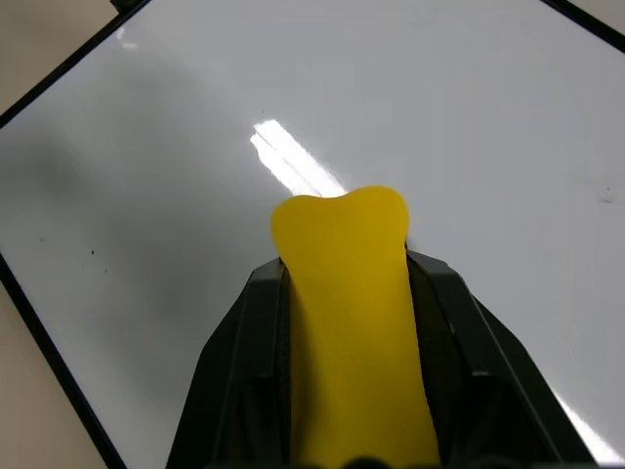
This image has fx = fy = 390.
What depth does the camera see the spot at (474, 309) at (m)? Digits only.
0.072
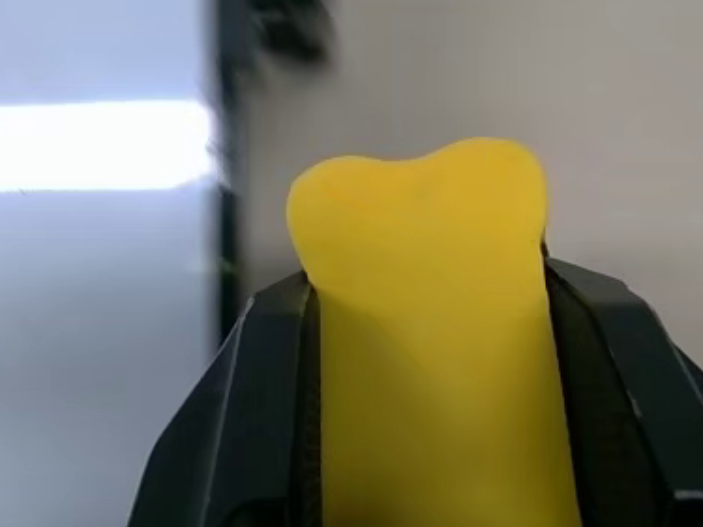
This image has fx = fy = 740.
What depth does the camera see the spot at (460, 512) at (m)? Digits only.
0.079
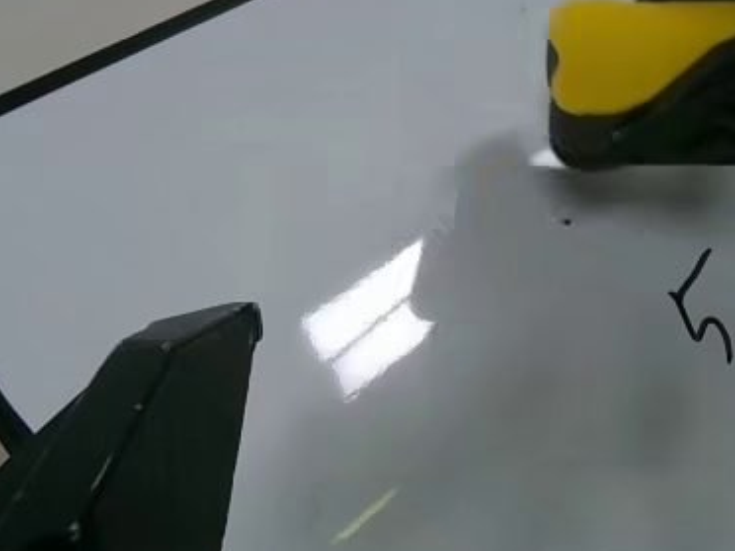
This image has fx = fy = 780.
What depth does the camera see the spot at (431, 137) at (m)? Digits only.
0.193
